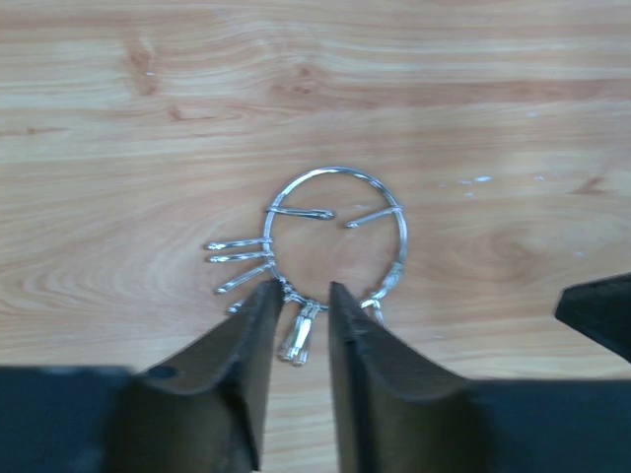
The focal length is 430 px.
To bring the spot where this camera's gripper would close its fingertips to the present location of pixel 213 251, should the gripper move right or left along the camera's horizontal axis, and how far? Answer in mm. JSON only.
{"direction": "left", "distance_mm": 52}

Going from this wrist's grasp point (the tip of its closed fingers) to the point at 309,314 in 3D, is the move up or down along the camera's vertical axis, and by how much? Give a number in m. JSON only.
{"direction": "down", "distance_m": 0.025}

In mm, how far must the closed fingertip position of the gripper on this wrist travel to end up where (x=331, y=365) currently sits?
29

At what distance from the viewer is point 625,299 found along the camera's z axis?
158mm

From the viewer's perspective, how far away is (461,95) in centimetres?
26.5

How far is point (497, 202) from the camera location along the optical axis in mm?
265

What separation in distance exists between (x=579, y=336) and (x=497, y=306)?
59mm

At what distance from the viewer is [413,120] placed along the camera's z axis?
0.850ft

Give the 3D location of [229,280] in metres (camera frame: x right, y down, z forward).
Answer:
(-0.048, 0.025, 0.237)

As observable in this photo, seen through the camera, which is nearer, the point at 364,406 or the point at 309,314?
the point at 364,406

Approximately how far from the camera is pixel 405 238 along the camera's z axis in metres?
0.253

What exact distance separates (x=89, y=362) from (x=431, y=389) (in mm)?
215

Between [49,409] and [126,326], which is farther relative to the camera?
[126,326]

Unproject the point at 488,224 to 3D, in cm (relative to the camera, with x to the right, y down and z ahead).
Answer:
(10.6, -0.7, 26.4)

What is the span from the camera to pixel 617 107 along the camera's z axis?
283mm

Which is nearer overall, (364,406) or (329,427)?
(364,406)

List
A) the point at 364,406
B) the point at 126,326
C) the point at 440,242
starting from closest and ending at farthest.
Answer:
the point at 364,406, the point at 126,326, the point at 440,242

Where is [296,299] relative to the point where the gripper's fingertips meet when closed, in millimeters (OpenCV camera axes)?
(-6, 16, 92)

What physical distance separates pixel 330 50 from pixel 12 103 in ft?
0.586

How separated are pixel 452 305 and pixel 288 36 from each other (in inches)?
7.34

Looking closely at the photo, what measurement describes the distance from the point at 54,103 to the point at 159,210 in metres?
0.080

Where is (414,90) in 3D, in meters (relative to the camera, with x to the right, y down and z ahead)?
(0.060, -0.089, 0.260)

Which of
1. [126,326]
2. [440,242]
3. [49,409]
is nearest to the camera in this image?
[49,409]

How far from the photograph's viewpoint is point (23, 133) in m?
0.223

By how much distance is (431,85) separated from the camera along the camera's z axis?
26.2 cm

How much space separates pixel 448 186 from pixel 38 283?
0.237m

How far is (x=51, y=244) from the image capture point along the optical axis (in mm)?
222
